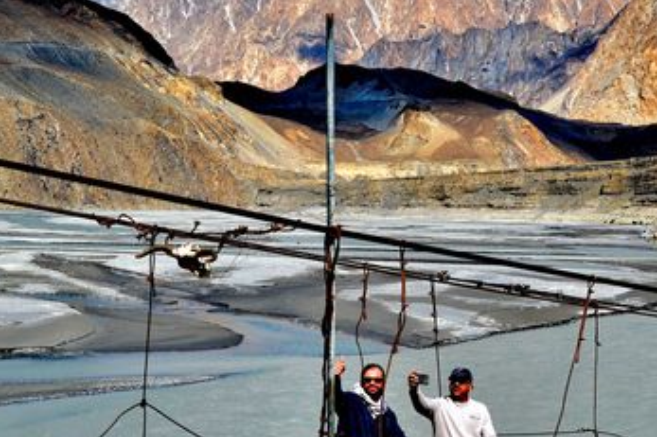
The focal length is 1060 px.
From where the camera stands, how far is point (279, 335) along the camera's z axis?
29.9 m

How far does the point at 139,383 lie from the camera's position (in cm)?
2234

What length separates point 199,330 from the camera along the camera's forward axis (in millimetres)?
30728

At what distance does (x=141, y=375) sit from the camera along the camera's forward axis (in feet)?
75.1

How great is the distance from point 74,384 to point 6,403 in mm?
2078

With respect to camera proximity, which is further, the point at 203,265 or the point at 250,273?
the point at 250,273

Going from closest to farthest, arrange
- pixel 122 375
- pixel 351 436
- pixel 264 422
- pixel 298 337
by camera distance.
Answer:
1. pixel 351 436
2. pixel 264 422
3. pixel 122 375
4. pixel 298 337

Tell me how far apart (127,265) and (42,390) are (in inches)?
994

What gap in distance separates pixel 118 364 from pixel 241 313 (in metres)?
10.1

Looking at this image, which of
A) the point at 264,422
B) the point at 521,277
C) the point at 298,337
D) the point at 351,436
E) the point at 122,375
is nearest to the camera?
the point at 351,436

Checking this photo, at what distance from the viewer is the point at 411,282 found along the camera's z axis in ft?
143

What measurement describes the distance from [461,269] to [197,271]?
128 ft

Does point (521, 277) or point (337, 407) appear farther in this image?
point (521, 277)

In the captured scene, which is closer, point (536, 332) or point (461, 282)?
point (461, 282)

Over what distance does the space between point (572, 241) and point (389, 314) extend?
141 ft

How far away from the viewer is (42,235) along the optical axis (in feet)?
218

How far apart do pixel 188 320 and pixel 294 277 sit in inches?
497

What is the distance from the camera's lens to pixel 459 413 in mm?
8660

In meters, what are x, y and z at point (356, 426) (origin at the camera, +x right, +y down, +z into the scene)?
(0.23, 1.70, 8.64)

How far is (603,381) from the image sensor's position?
23.6 meters

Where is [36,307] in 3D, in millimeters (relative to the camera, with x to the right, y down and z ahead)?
(-8946, 2736, 32799)

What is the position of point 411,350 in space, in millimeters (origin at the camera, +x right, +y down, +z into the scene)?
(2192, 3482, 27778)

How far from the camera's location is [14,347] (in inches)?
1037
